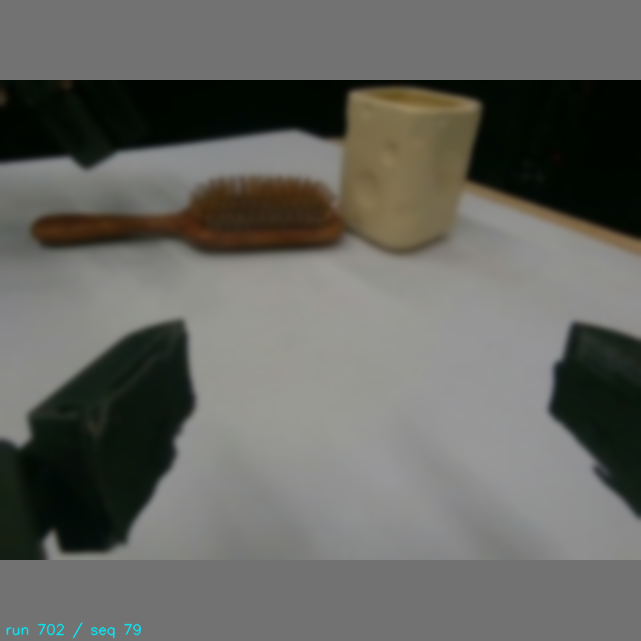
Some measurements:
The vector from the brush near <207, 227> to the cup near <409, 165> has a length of sixteen centimetres.
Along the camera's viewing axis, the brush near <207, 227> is thirty-four centimetres out.
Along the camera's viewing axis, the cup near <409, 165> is thirty-one centimetres out.
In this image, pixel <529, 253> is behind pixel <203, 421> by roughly seventeen centimetres.
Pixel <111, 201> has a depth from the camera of forty-two centimetres.
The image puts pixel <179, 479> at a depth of eighteen centimetres.
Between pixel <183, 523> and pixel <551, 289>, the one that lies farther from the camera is pixel <551, 289>.
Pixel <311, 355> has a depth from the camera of twenty-five centimetres.
